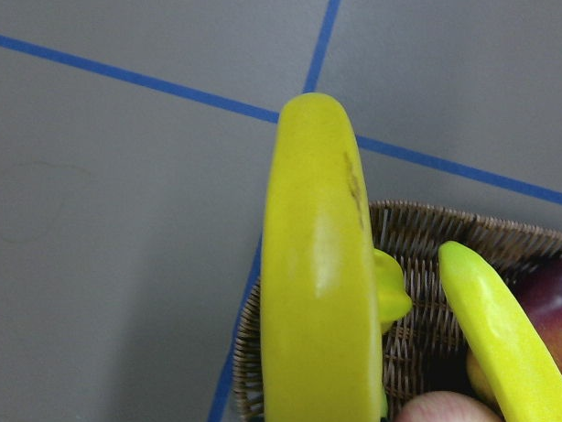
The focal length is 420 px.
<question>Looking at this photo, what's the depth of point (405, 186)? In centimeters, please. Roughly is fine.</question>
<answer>35 cm</answer>
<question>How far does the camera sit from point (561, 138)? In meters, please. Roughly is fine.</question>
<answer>0.36 m</answer>
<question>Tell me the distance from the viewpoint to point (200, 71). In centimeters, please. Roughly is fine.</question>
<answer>37 cm</answer>
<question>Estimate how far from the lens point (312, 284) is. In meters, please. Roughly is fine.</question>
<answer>0.13 m</answer>
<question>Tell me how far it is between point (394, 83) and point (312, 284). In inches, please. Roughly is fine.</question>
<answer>12 in</answer>
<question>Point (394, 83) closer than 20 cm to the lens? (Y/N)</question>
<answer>N</answer>
